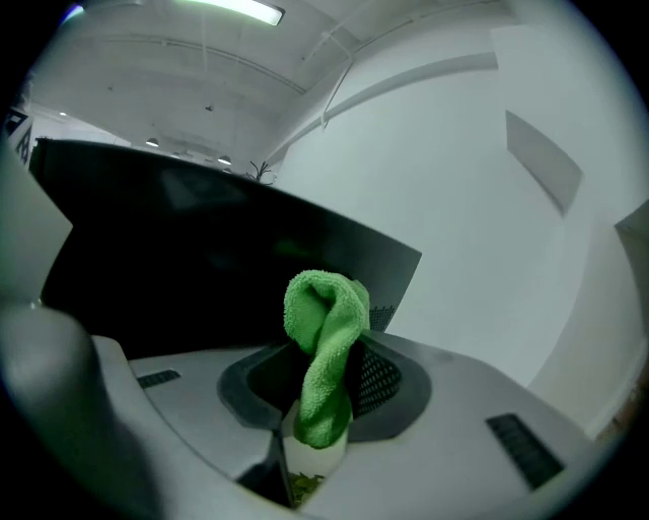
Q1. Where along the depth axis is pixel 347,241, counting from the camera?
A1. Approx. 0.111 metres.

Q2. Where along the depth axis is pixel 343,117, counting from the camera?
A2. Approx. 0.923 metres.

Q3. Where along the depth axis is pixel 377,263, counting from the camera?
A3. Approx. 0.134 metres.

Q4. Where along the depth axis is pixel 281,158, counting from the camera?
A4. Approx. 2.608 metres.

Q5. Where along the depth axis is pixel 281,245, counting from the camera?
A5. Approx. 0.089 metres.

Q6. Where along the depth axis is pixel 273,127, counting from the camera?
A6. Approx. 3.010 metres.

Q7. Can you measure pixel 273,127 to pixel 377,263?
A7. Approx. 4.464 metres.

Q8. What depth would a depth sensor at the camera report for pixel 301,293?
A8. Approx. 0.077 metres.

